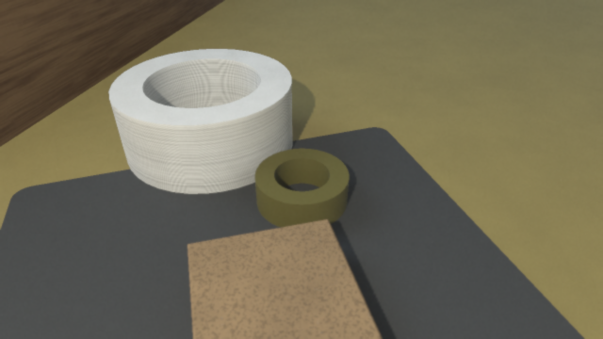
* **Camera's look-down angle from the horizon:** 36 degrees
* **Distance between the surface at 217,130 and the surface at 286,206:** 58 millimeters
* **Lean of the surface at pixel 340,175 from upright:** 90 degrees
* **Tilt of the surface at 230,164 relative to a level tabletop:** 90 degrees
